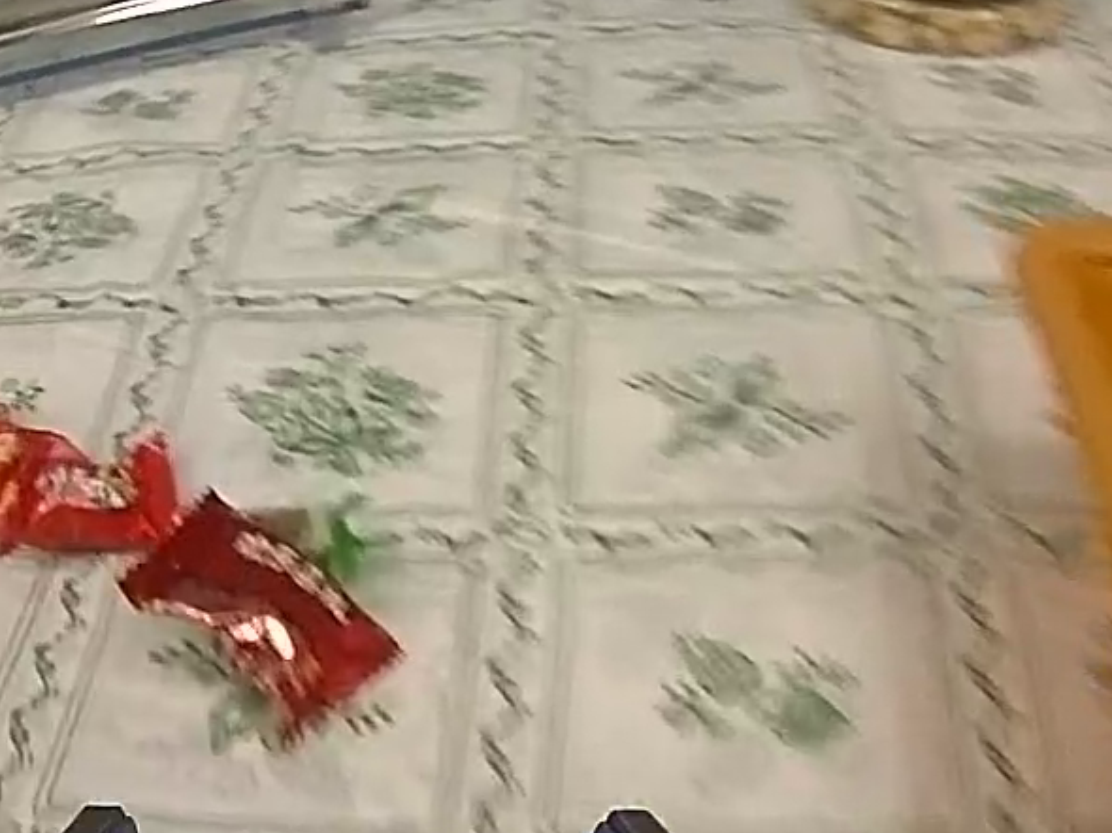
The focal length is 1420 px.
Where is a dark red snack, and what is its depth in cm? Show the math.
Position in the image: (227, 571)
Edge pixels: (171, 536), (352, 696)
Size in pixels = √((352 − 171)² + (696 − 536)²) = 242 px
Actual size ≈ 5.0 cm
Depth = focal length × actual size / size in pixels = 1420 × 5.0 / 242 = 29.3 cm
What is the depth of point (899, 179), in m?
0.399
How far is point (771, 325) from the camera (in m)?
0.355
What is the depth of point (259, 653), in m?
0.279
